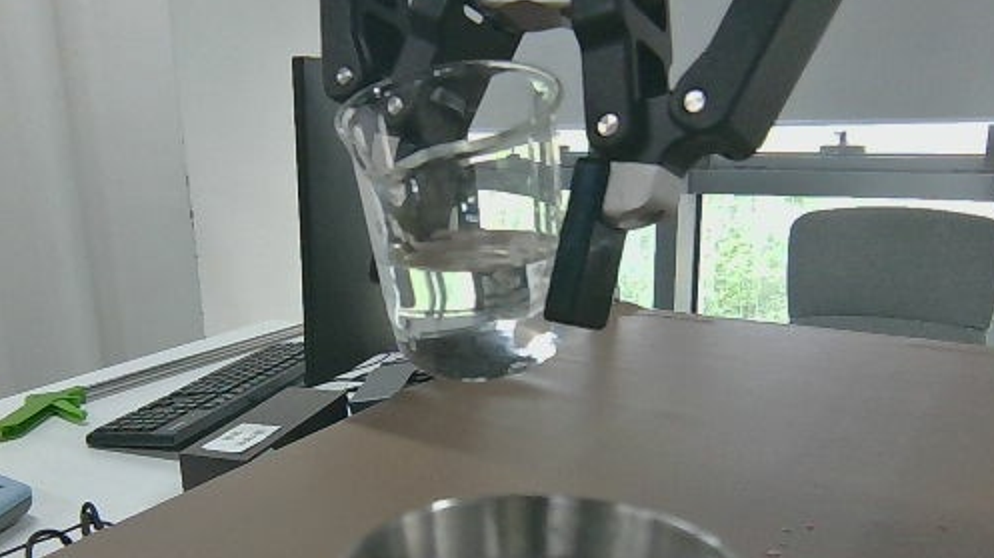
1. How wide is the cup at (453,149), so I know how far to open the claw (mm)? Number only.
52
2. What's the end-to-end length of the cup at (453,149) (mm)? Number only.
80
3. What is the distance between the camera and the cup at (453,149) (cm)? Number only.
22.5
